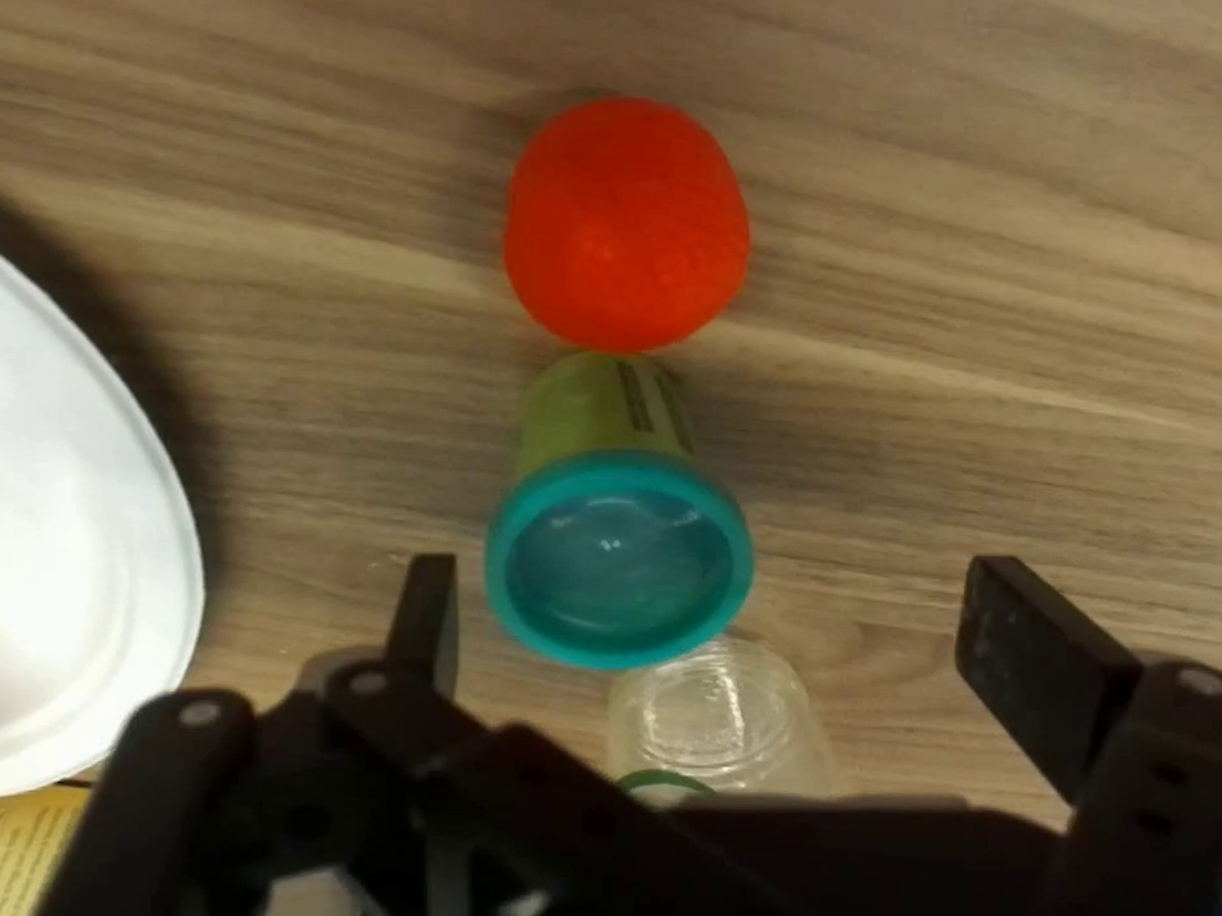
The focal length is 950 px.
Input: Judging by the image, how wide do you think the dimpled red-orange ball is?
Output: around 4.1 cm
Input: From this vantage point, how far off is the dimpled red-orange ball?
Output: around 14.9 cm
